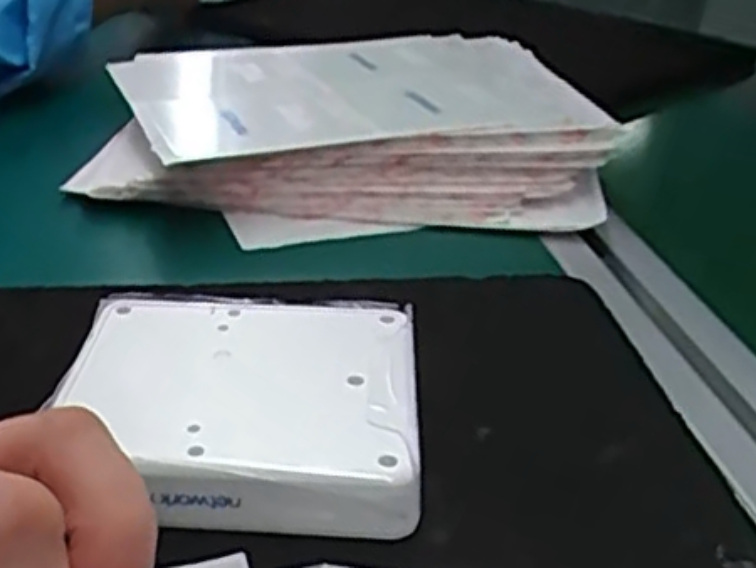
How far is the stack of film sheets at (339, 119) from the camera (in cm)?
49.8
